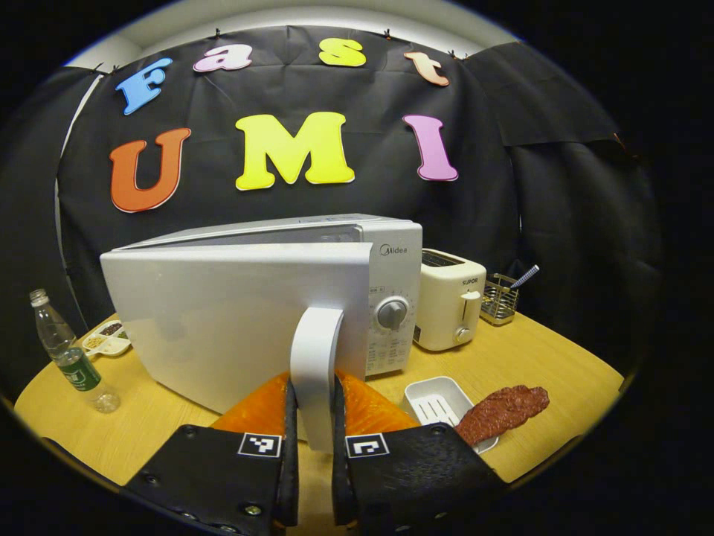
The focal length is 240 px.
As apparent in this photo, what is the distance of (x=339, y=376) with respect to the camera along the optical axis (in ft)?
0.39

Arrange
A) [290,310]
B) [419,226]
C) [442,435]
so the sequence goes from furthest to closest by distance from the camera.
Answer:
[419,226], [290,310], [442,435]

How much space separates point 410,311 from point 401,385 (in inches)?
4.74

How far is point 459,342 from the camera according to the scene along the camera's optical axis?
356mm

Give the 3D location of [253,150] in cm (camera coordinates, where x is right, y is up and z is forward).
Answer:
(-27.3, 37.9, 54.6)

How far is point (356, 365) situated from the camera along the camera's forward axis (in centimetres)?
13.3

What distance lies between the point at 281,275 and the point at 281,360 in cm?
6.4

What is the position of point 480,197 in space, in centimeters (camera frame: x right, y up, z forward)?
(45.3, 28.1, 74.2)

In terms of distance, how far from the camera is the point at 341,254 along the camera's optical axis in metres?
0.12

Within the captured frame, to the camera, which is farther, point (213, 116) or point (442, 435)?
point (213, 116)

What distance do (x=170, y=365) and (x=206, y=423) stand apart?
0.322 feet

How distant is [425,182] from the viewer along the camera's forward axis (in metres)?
0.70

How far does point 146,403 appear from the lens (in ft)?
0.58

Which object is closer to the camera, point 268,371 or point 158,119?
point 268,371

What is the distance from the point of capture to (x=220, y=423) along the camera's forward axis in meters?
0.07

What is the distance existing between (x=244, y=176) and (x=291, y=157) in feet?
0.48

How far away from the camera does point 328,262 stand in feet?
0.37

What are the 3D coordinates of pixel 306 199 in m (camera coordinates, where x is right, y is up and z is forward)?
(-0.134, 0.218, 0.624)

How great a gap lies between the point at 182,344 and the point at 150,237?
0.56m

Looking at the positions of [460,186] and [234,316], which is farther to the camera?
[460,186]

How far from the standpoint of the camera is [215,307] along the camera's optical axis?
12.8 cm

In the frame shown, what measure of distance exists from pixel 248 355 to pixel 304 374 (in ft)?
0.20

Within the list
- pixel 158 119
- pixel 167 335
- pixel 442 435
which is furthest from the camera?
pixel 158 119
